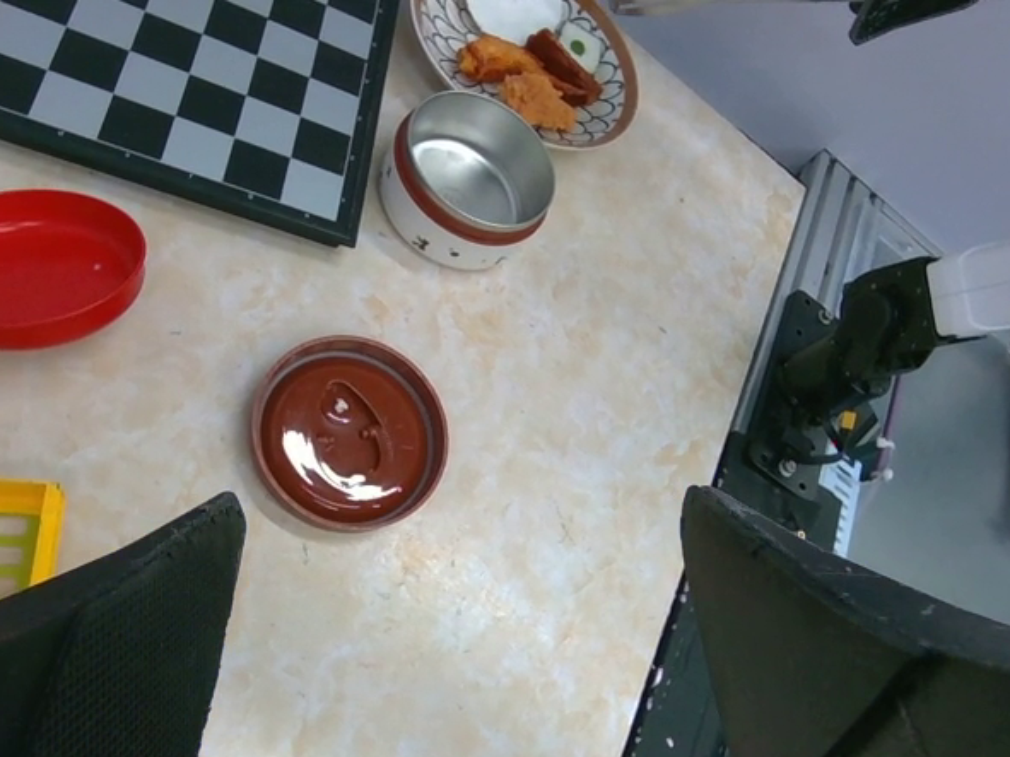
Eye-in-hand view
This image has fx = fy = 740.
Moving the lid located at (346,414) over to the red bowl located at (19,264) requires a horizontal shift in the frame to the left.
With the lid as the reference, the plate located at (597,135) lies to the right in the picture.
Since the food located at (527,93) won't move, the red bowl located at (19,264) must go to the right in the image to meet it.
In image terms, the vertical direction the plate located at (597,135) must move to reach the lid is down.
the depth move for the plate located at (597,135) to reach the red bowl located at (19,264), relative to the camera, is closer
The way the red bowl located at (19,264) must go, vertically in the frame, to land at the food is up.
